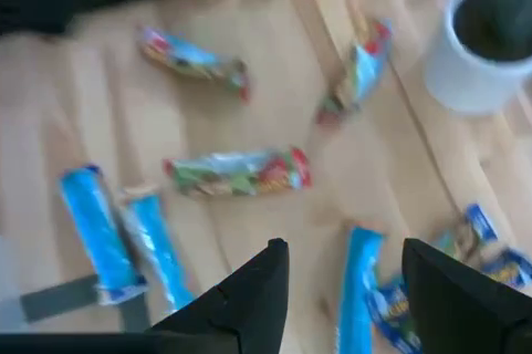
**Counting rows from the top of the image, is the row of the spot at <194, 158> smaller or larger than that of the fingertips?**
smaller

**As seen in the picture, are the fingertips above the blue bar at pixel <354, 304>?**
yes

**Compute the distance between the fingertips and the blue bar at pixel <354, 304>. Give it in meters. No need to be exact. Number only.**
0.19

